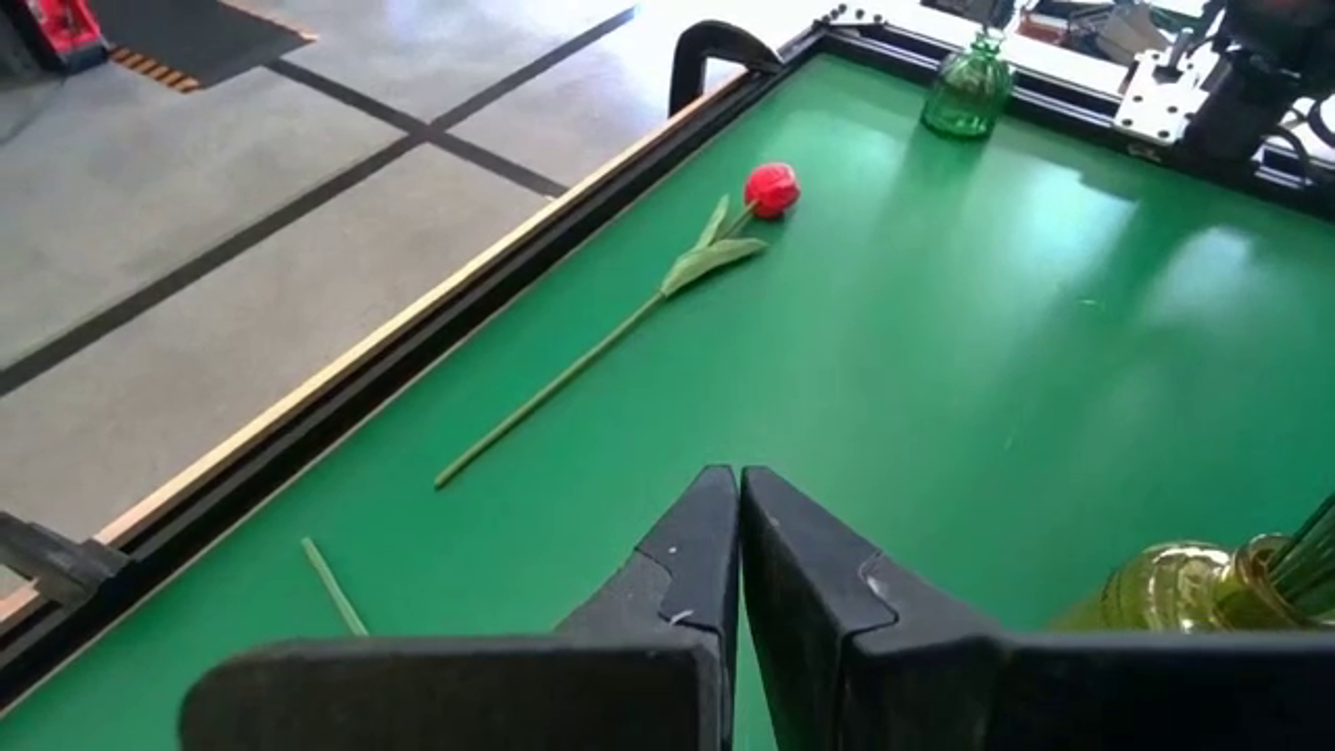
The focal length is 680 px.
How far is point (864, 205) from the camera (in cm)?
52.1
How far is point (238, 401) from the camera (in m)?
1.396
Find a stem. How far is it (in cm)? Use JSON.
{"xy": [564, 378], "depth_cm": 39.1}
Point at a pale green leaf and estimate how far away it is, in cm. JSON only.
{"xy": [701, 259], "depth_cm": 44.5}
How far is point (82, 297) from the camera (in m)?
1.559
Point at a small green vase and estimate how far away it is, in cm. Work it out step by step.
Location: (971, 90)
Endpoints: (939, 70), (1006, 99)
Size in the image = sqrt((1006 - 939)^2 + (99 - 70)^2) = 73 px
Physical size: about 6.3 cm
Distance from the camera = focal length * physical size / size in the image = 680 * 6.3 / 73 = 58.7 cm
